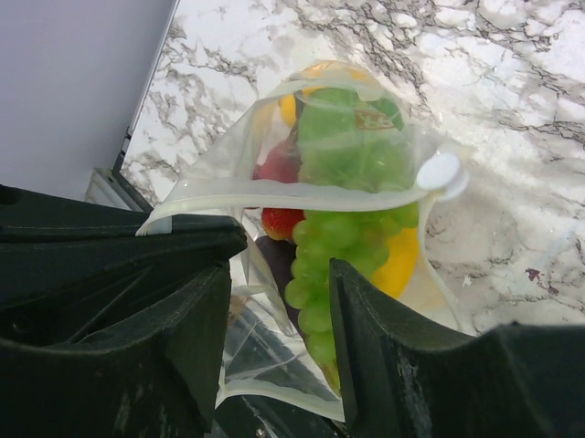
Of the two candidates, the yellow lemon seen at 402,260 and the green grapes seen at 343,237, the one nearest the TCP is the green grapes.
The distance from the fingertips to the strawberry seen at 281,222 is 13.9 cm.
